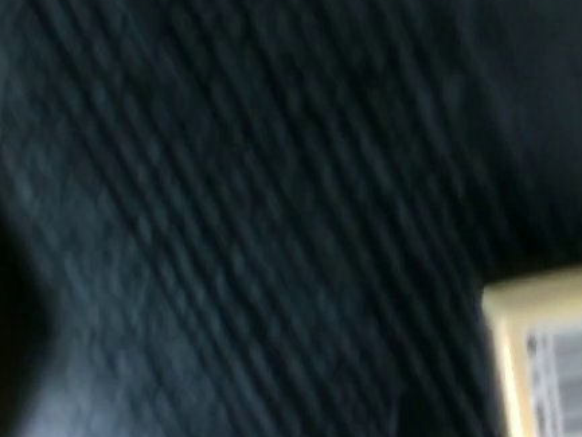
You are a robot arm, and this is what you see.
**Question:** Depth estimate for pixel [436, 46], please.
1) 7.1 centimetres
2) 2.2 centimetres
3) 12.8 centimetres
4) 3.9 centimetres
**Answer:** 3

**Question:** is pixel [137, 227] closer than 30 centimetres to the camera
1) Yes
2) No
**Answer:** 1

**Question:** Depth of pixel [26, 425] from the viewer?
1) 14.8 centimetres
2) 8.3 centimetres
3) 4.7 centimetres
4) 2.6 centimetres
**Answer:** 1

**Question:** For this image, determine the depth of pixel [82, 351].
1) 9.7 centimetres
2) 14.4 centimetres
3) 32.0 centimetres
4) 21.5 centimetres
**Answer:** 2

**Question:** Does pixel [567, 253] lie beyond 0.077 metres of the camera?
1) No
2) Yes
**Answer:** 2

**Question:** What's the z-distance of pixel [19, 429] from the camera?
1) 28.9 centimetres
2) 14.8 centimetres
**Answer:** 2

